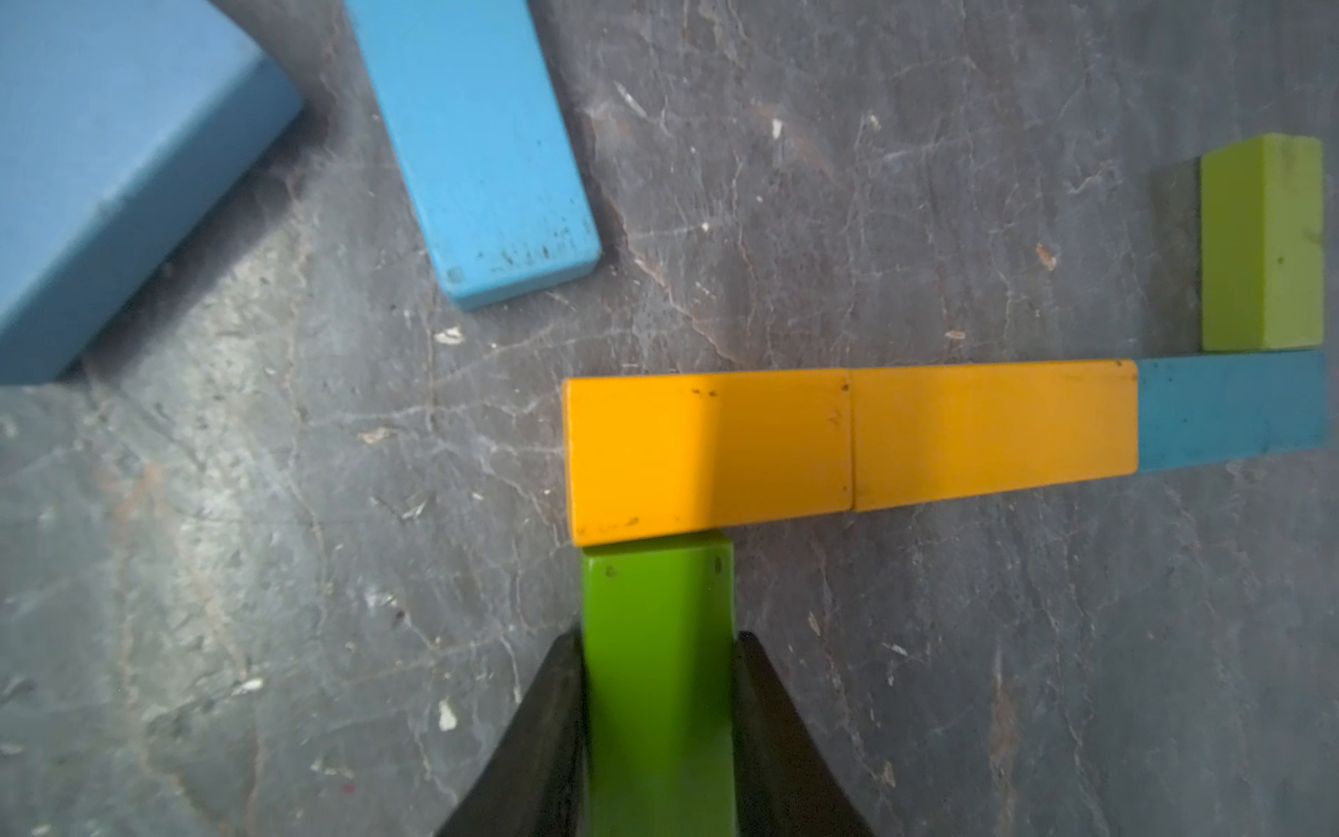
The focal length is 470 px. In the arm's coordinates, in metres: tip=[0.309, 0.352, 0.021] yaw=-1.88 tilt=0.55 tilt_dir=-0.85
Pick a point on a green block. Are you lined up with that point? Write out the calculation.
Green block: pixel (655, 594)
Going straight down, the gripper lands at: (661, 672)
Gap right in the image ≈ -0.005 m
Gap up in the image ≈ 0.018 m
Image right, in the arm's axes = (cos(yaw), sin(yaw)) = (cos(-1.88), sin(-1.88)) = (-0.304, -0.953)
Image up, in the arm's axes = (-sin(yaw), cos(yaw)) = (0.953, -0.304)
Move = gap right × image right + gap up × image up = -0.005 × (-0.304, -0.953) + 0.018 × (0.953, -0.304) = (0.019, -0.001) m
Target = tip + move = (0.309, 0.352) + (0.019, -0.001) = (0.328, 0.351) m
Length of the move = √(0.019² + (-0.001)²) = 0.019 m
Lined up (within 0.02 m)? 0.019 < 0.02, so yes
